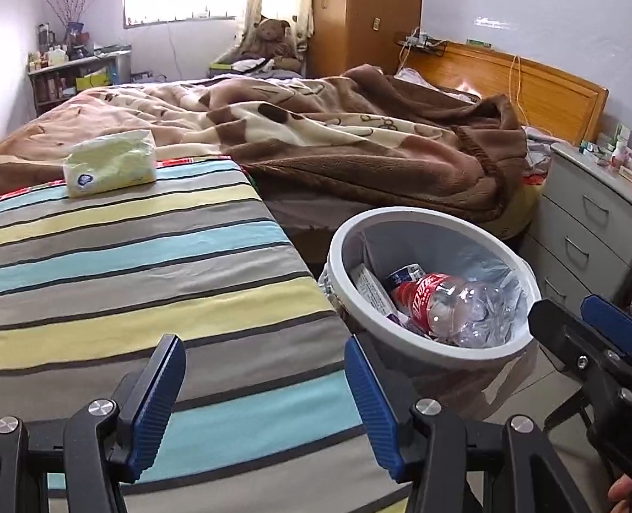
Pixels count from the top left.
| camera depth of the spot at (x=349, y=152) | 29.9in |
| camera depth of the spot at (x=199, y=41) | 85.3in |
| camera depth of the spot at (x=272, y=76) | 84.4in |
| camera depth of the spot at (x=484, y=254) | 15.7in |
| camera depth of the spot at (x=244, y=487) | 6.1in |
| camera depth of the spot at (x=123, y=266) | 11.3in |
